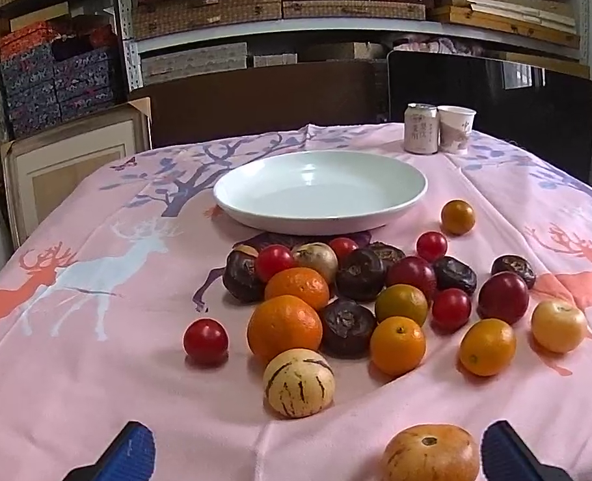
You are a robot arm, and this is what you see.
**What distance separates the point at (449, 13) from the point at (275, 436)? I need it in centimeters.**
156.4 cm

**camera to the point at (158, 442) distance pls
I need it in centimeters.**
19.3 cm

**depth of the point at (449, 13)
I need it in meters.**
1.263 m

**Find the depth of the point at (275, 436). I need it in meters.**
0.186 m

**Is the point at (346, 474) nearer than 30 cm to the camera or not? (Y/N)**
Y

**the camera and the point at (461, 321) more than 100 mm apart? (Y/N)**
Y

